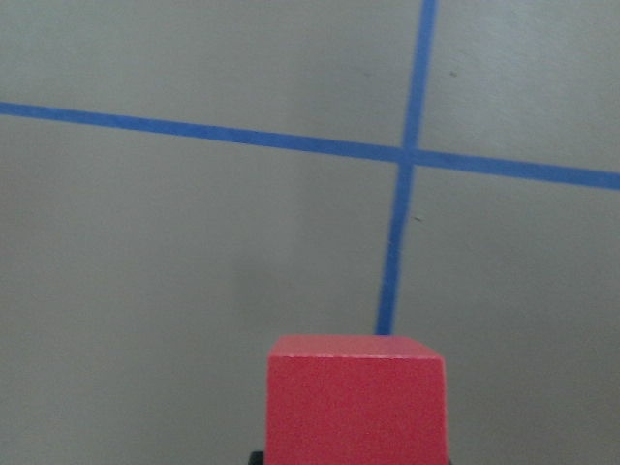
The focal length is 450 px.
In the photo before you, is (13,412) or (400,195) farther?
(13,412)

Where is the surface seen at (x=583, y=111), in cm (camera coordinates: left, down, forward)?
(-16.3, -7.1, 26.6)

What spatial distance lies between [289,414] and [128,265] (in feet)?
0.731

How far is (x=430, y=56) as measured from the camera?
29.1cm

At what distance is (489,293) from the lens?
0.849ft

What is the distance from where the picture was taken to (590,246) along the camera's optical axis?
0.829ft

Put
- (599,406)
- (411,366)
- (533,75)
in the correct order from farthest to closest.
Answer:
(533,75) > (599,406) > (411,366)

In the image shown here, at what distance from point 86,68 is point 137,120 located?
66 mm

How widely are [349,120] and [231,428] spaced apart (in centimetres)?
20.9

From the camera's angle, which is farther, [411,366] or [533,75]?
[533,75]

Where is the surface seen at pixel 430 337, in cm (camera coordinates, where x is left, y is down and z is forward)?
(-7.0, 6.2, 26.1)

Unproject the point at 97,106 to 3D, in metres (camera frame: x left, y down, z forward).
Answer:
(0.160, -0.094, 0.335)

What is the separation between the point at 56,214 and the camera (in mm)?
325

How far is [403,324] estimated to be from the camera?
0.265 meters

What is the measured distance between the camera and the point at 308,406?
12.1cm

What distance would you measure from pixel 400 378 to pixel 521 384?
0.162 m

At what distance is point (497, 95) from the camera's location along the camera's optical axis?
0.911 ft

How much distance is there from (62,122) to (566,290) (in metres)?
0.363

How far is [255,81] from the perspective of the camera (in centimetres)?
31.3

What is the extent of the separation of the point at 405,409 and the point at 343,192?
0.181 m

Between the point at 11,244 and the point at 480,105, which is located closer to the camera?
the point at 480,105

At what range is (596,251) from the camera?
0.252m

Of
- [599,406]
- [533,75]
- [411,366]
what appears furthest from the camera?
[533,75]
